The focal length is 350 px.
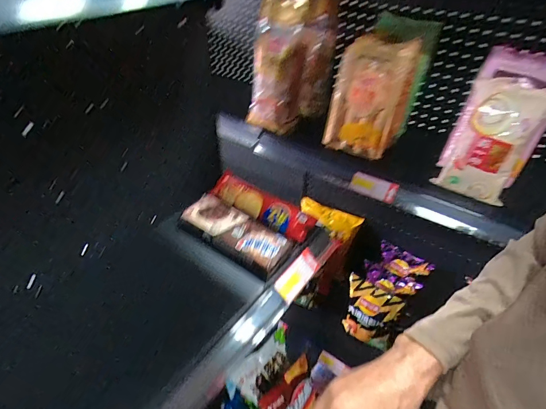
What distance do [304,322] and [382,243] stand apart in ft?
1.211

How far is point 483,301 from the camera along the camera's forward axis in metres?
0.363

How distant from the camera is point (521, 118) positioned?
0.556 m

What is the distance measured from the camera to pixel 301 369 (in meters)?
0.867

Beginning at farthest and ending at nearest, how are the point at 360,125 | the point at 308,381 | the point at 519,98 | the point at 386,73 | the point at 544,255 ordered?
the point at 308,381, the point at 360,125, the point at 386,73, the point at 519,98, the point at 544,255

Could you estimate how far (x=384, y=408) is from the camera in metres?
0.332

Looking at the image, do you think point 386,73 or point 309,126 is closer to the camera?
point 386,73

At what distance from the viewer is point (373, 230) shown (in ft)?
3.521

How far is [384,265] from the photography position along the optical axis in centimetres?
107.6

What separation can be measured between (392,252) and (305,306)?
0.332 metres

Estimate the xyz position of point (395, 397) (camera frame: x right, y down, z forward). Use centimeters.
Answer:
(11.8, 18.6, 33.4)

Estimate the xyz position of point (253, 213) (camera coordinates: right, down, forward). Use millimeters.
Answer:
(-37, 18, 650)

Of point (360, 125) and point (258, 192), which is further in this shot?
point (360, 125)

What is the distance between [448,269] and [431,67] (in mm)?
594

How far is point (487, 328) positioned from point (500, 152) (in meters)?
0.393

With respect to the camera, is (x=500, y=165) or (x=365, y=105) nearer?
(x=500, y=165)

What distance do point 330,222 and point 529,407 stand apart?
0.898 meters

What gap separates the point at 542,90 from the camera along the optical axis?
556 millimetres

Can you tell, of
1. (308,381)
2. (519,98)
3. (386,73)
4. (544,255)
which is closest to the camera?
(544,255)

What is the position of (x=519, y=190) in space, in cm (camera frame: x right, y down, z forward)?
(53.0, -3.0, 74.7)

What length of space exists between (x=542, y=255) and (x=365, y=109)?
451 mm

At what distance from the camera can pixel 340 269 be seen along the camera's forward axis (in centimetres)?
114.6

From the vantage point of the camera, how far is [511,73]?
587 millimetres
